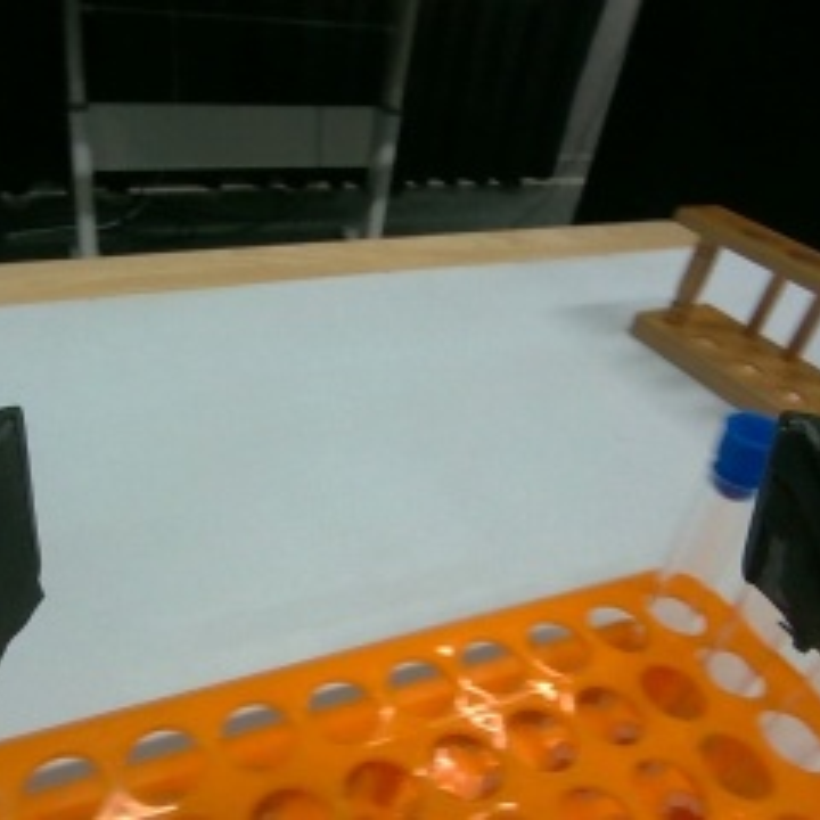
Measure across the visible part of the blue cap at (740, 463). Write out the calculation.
True size ≈ 2.2 cm
Edge pixels: (730, 498), (754, 416)
Size in the image = sqrt((754 - 730)^2 + (498 - 416)^2) = 85 px
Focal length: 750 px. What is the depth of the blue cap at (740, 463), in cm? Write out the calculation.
Distance = focal length * true size / size in the image = 750 * 2.2 / 85 = 19.4 cm
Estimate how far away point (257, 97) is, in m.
2.02
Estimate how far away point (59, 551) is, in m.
0.28
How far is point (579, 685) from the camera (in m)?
0.20
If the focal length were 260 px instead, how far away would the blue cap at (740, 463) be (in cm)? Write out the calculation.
Distance = focal length * true size / size in the image = 260 * 2.2 / 85 = 6.7 cm
